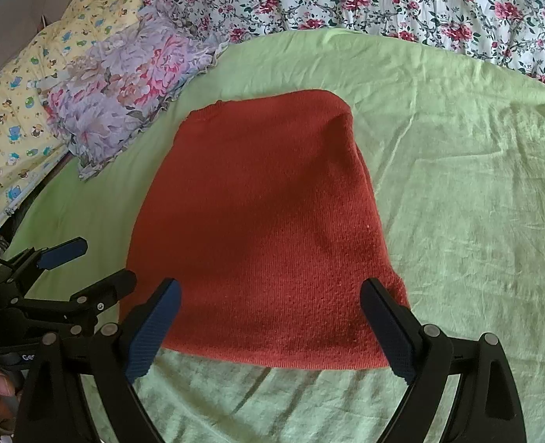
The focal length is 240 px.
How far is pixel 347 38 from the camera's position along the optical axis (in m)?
0.306

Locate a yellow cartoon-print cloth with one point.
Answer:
(18, 112)

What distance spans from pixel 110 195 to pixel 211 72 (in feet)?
1.008

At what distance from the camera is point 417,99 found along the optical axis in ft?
0.786

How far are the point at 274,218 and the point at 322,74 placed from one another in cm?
26.5

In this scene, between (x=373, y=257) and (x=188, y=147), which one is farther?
(x=188, y=147)

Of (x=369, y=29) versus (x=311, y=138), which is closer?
(x=311, y=138)

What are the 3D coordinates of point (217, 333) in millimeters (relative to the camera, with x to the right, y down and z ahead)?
(-37, 76, 148)

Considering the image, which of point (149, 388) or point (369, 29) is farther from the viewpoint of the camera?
point (369, 29)

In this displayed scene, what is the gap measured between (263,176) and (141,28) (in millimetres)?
549

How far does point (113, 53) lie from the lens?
1.154 feet

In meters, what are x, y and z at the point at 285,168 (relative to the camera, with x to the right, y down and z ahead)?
(0.011, -0.045, 0.202)

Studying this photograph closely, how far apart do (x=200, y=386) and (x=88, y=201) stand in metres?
0.402

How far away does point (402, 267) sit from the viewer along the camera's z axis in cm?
17.0

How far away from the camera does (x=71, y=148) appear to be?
1.269 ft

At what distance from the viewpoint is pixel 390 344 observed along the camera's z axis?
2.91 inches

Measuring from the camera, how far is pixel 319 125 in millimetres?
224

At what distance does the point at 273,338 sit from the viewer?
0.140m
